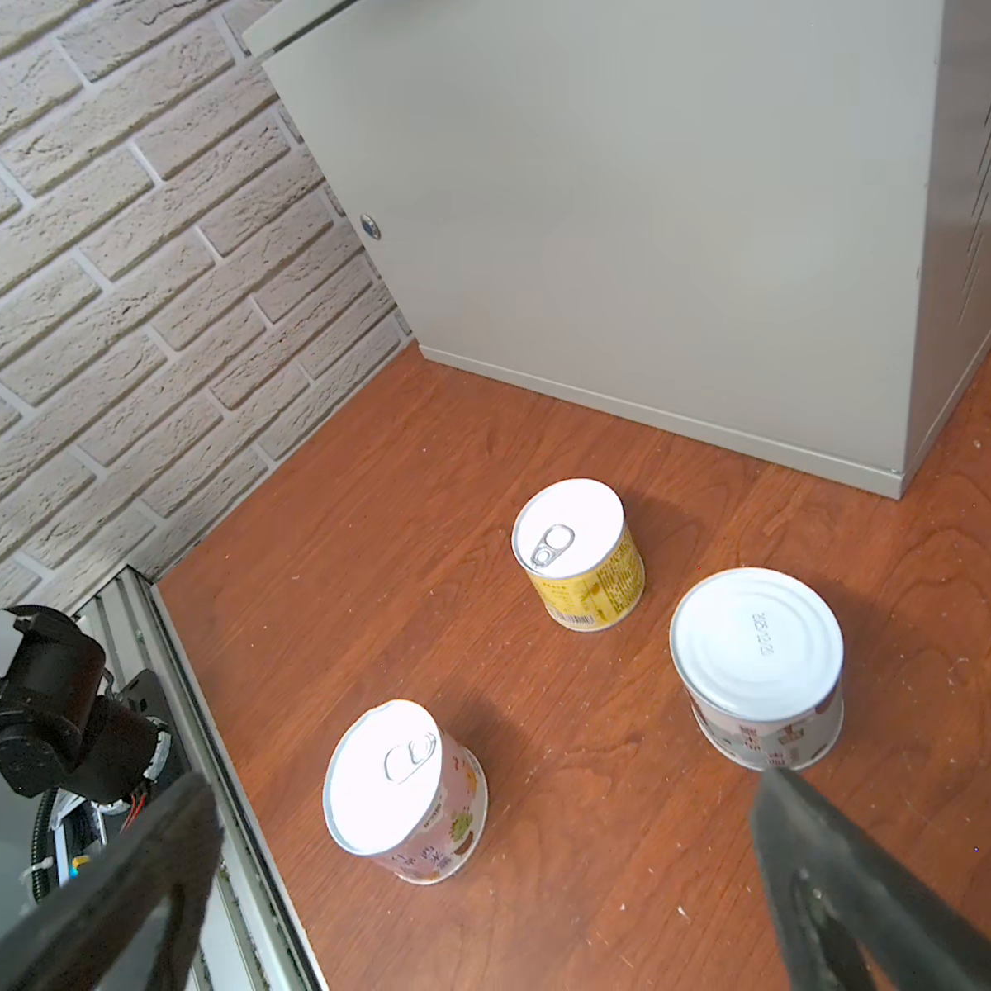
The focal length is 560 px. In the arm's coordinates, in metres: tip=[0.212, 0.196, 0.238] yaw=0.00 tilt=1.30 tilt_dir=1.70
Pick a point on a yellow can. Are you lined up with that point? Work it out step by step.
Yellow can: at (574, 548)
Going straight down, the gripper lands at: (701, 979)
Gap right in the picture ≈ -0.016 m
Gap up in the picture ≈ 0.192 m
Picture right, in the arm's axes = (cos(yaw), sin(yaw)) = (cos(0.00), sin(0.00)) = (1.000, 0.000)
Picture up, in the arm's axes = (-sin(yaw), cos(yaw)) = (0.000, 1.000)
Move = gap right × picture right + gap up × picture up = -0.016 × (1.000, 0.000) + 0.192 × (0.000, 1.000) = (-0.016, 0.192) m
Goal = tip + move = (0.212, 0.196) + (-0.016, 0.192) = (0.196, 0.388) m
Distance to move = √((-0.016)² + 0.192²) = 0.193 m
Lined up (within 0.02 m)? 0.193 ≥ 0.02, so no
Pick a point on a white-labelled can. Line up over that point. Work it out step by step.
White-labelled can: at (756, 631)
Going straight down, the gripper lands at: (701, 979)
Gap right in the picture ≈ 0.067 m
Gap up in the picture ≈ 0.113 m
Picture right, in the arm's axes = (cos(yaw), sin(yaw)) = (cos(0.00), sin(0.00)) = (1.000, 0.000)
Picture up, in the arm's axes = (-sin(yaw), cos(yaw)) = (0.000, 1.000)
Move = gap right × picture right + gap up × picture up = 0.067 × (1.000, 0.000) + 0.113 × (0.000, 1.000) = (0.067, 0.113) m
Goal = tip + move = (0.212, 0.196) + (0.067, 0.113) = (0.279, 0.309) m
Distance to move = √(0.067² + 0.113²) = 0.131 m
Already lined up (within 0.02 m)? 0.131 ≥ 0.02, so no
